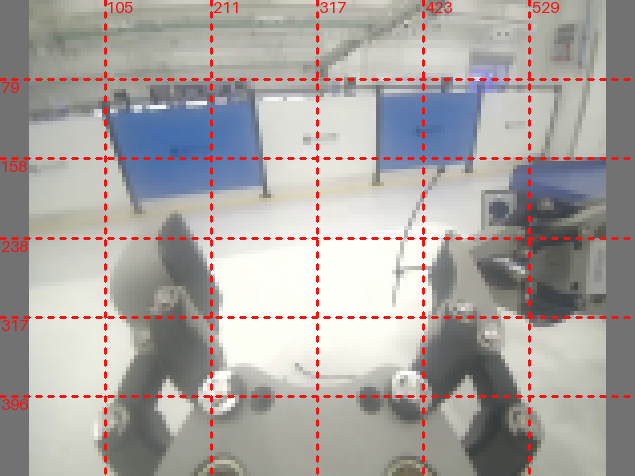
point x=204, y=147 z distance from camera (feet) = 9.3
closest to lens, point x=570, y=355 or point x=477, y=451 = point x=477, y=451
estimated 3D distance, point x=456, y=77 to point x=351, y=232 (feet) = 12.6
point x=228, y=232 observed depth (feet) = 7.9
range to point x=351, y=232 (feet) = 7.5
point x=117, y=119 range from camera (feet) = 8.2
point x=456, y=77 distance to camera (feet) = 13.4
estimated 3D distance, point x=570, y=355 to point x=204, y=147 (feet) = 10.6
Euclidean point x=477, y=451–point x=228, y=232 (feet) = 8.3
